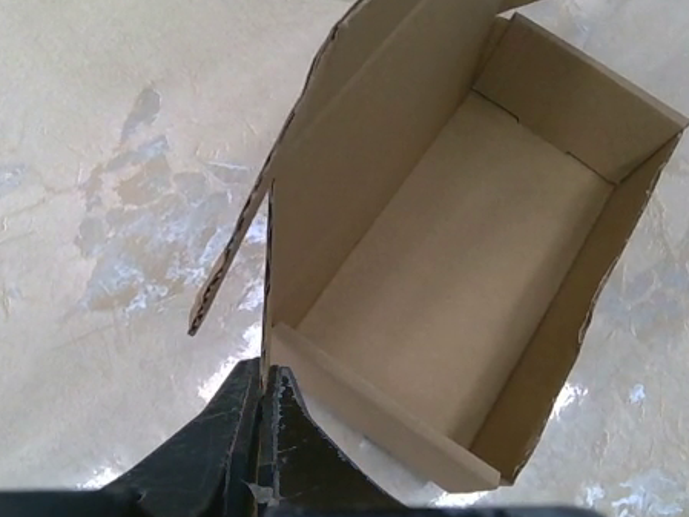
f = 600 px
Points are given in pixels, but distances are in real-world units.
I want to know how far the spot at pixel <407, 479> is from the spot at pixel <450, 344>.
Around 2.4 in
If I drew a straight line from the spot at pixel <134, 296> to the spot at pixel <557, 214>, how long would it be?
Around 8.0 in
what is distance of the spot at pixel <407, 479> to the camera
Around 9.9 in
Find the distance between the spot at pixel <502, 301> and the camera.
Around 10.9 in
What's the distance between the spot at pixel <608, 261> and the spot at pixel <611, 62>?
Around 5.2 in
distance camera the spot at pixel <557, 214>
Around 11.7 in
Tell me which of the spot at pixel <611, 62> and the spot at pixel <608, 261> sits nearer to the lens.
The spot at pixel <608, 261>
